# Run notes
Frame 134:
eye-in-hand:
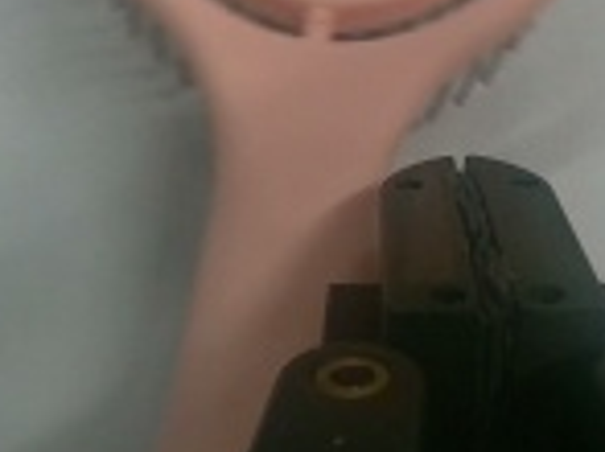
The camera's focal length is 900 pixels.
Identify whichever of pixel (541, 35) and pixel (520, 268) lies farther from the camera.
pixel (541, 35)

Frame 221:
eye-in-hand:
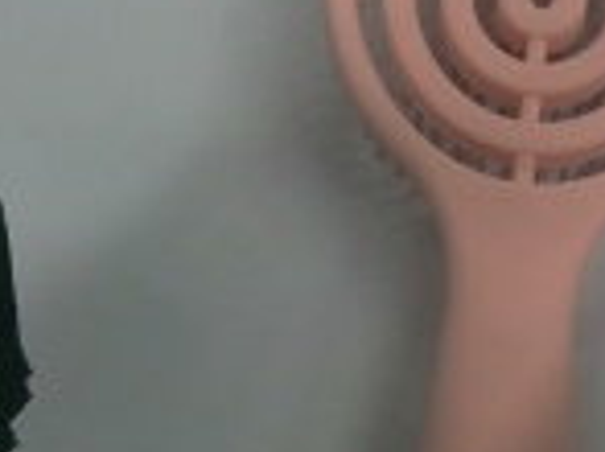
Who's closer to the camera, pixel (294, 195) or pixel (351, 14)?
pixel (351, 14)

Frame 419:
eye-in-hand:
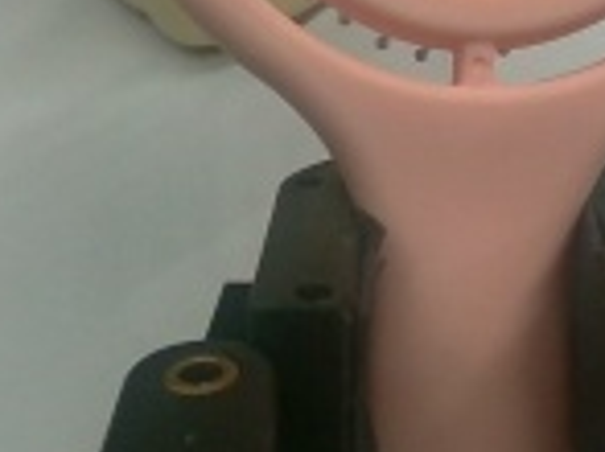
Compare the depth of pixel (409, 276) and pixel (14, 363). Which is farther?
pixel (14, 363)

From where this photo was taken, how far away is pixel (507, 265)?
roughly 78 mm

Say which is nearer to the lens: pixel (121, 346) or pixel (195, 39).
pixel (121, 346)

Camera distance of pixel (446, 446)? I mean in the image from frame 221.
roughly 132 mm

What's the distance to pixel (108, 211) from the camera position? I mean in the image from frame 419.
roughly 232 mm

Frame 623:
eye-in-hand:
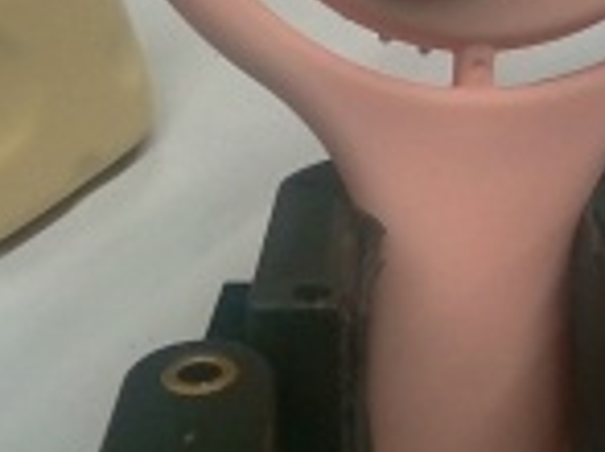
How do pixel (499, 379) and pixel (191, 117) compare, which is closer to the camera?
pixel (499, 379)

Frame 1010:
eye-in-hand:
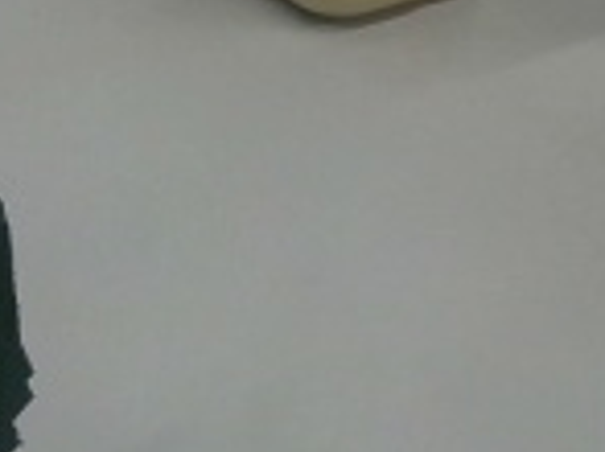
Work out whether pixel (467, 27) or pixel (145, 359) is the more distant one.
pixel (467, 27)

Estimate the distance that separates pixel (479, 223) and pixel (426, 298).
roughly 32 mm

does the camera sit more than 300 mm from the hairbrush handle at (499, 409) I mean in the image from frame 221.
no

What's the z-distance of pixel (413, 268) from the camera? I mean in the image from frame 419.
roughly 79 mm

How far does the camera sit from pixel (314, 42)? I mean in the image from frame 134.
roughly 97 mm

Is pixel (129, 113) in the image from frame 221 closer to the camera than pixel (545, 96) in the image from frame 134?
no

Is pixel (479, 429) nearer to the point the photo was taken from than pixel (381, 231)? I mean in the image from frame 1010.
yes

